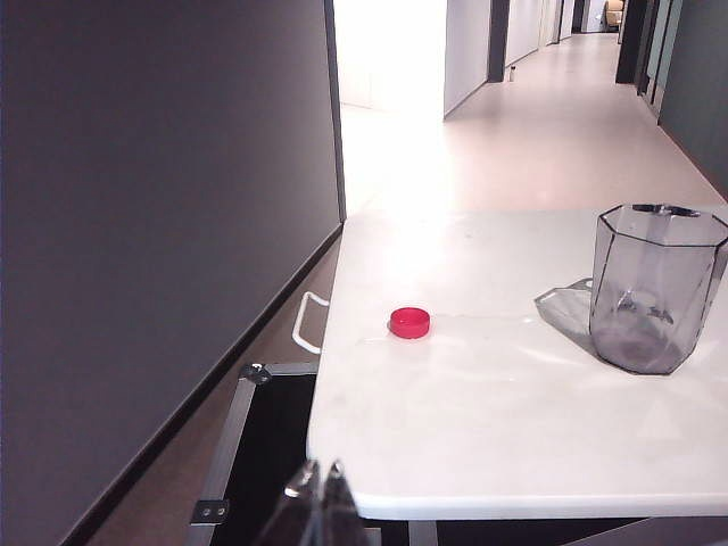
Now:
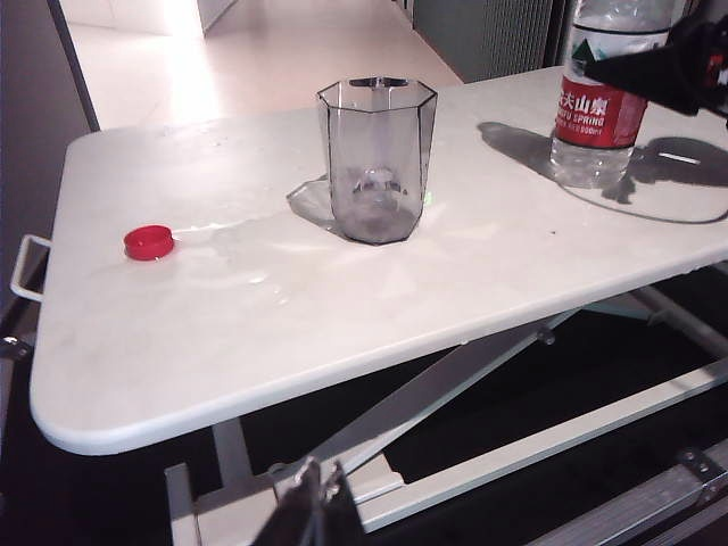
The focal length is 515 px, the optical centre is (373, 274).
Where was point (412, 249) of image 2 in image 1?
[676, 388]
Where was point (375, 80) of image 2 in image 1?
[660, 207]
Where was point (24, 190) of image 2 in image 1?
[279, 237]
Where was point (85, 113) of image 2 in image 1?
[336, 179]
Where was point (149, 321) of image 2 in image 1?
[406, 398]
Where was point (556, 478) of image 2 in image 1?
out of view
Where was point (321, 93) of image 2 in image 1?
[604, 216]
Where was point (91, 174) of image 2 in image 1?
[362, 249]
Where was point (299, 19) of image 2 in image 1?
[536, 110]
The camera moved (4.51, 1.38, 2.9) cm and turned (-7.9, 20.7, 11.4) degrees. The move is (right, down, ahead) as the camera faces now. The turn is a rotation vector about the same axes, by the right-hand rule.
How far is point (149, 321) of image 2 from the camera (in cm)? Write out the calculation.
Match in image 1: (406, 398)
Lens distortion: small
Corrected for the turn = (406, 398) rotated by (7.9, -20.7, -11.4) degrees = (235, 337)
Disparity in x = 235 - 149 = 86 px
Pixels from centre = 235 - 373 = -138 px
Depth = (focal length · move right - pixels from centre · move ahead) / disparity = (515 · 4.51 - (-138) · 2.9) / 86 = (2322.65 - (-400.2)) / 86 = 2722.85 / 86 = 31.7 cm
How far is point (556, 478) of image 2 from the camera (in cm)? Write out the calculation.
Match in image 1: out of view, so can't triangulate
Depth by eye ≈ 50.1 cm
